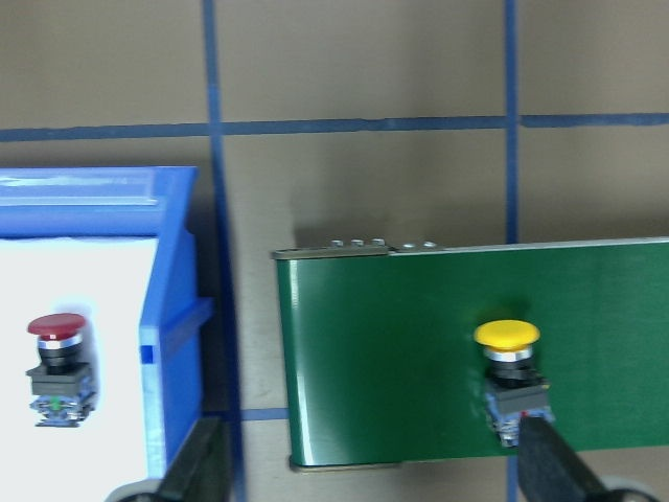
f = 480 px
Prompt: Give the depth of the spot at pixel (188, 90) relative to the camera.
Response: 0.385 m

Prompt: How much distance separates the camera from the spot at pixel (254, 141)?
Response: 0.391 m

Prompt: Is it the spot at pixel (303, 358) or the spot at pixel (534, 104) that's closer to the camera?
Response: the spot at pixel (303, 358)

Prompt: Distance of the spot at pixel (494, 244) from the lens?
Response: 0.405 m

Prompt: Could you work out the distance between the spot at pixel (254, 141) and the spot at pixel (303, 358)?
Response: 0.177 m

